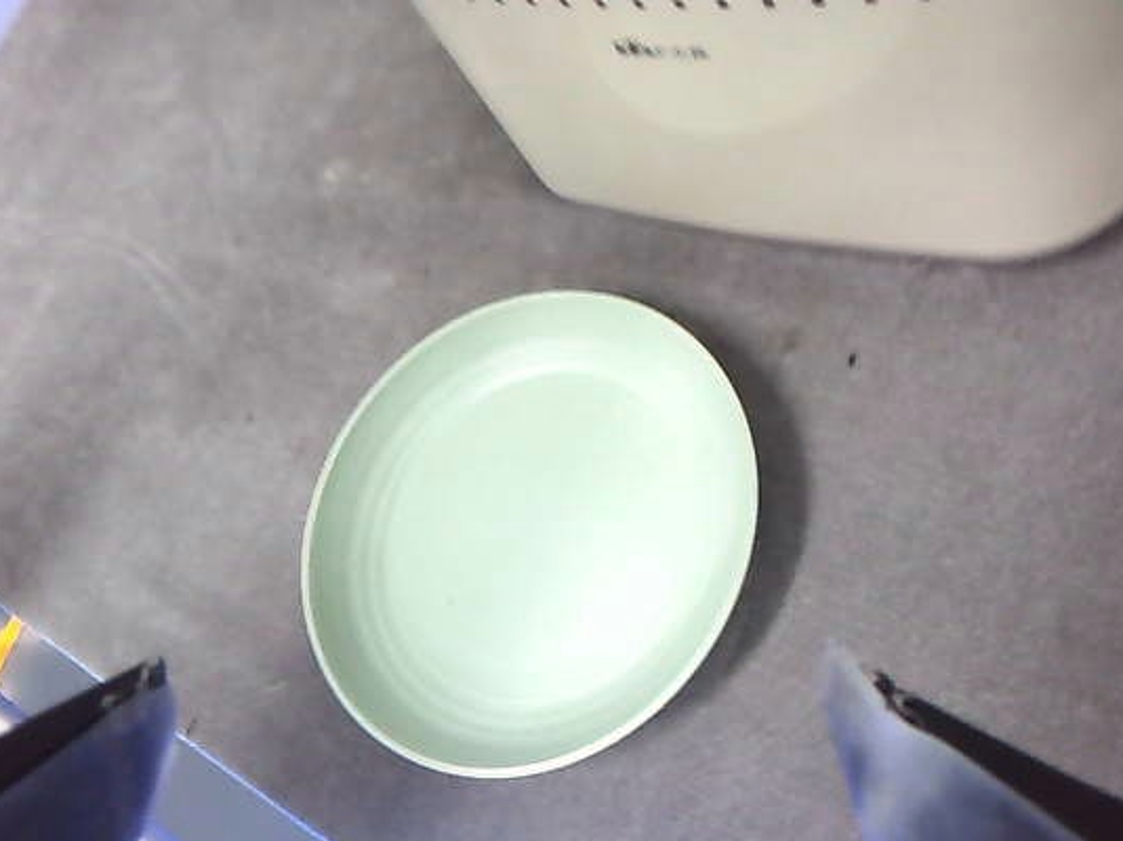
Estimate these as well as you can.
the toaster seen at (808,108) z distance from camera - 28 cm
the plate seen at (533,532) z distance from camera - 39 cm
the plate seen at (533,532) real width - 20 cm
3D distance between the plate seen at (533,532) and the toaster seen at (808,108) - 18 cm
